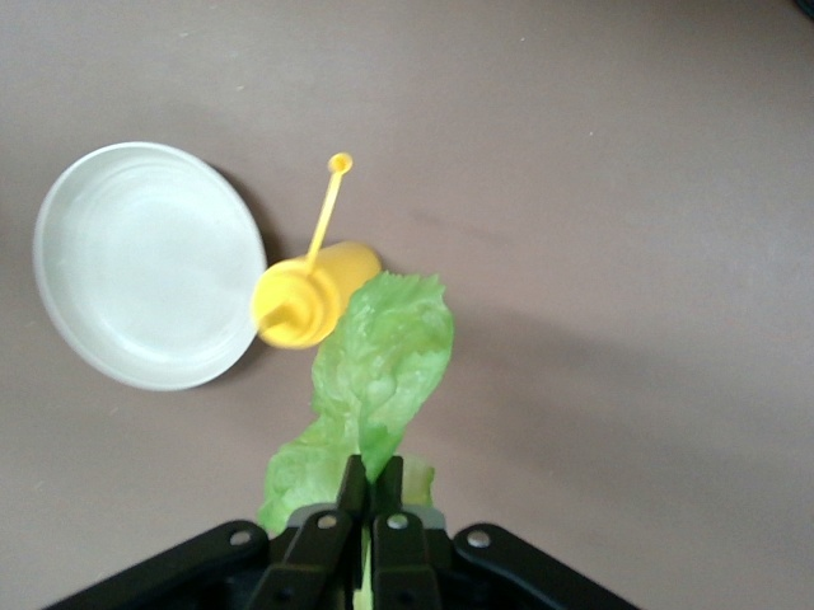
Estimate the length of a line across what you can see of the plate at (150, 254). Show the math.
Physical size ≈ 19.9 cm
Edge pixels: (128, 383), (168, 146)
Size in pixels = √((168 - 128)² + (383 - 146)²) = 240 px
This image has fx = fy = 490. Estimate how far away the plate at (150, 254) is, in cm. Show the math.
Distance = focal length × physical size / size in pixels = 490 × 19.9 / 240 = 40.6 cm
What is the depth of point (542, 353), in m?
0.386
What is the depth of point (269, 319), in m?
0.242
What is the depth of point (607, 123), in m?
0.348
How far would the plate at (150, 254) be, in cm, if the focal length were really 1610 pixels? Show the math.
Distance = focal length × physical size / size in pixels = 1610 × 19.9 / 240 = 133.5 cm
